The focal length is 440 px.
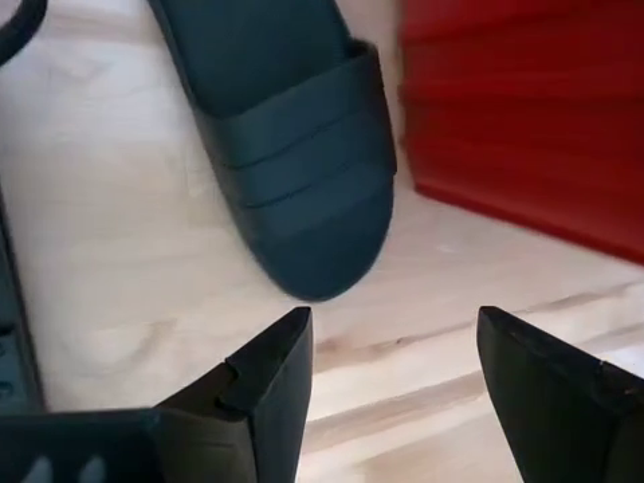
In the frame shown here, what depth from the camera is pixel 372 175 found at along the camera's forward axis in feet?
0.717

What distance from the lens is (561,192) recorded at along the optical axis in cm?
17.3

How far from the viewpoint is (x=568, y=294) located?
0.364 metres

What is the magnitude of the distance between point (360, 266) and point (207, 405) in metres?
0.192

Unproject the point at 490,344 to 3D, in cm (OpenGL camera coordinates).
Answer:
(3.8, -2.3, -9.6)

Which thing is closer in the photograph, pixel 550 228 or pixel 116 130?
pixel 550 228

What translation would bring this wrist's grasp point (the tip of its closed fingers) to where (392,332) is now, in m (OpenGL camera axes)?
(0.031, -0.044, -0.196)

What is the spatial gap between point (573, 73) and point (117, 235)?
0.724ft

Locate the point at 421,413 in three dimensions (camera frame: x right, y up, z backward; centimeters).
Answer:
(7.9, -13.6, -33.4)

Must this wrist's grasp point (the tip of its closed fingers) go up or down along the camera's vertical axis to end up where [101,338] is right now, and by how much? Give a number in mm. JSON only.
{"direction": "down", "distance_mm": 31}

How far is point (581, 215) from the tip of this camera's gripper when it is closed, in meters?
0.109

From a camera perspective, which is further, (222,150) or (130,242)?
(130,242)

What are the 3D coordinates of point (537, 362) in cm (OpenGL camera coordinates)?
(3.9, -2.2, -7.6)

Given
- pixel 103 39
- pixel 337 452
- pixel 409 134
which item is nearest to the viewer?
pixel 103 39

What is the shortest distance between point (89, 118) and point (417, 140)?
17.4 cm

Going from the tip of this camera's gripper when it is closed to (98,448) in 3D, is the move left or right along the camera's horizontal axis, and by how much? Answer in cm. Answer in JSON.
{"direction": "left", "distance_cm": 3.8}

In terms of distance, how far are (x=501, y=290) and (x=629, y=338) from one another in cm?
20.2

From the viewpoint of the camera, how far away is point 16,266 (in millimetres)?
216

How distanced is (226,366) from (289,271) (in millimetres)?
161

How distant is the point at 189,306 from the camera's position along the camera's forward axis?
249 mm

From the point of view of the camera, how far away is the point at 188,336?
0.253 m

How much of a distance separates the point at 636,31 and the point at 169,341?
0.829 feet

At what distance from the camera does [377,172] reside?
0.220m

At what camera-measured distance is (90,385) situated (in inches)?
9.49

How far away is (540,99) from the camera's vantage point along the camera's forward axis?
0.564 feet

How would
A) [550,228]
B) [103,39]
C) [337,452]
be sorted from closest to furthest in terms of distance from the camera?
1. [550,228]
2. [103,39]
3. [337,452]

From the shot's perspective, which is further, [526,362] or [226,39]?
[226,39]
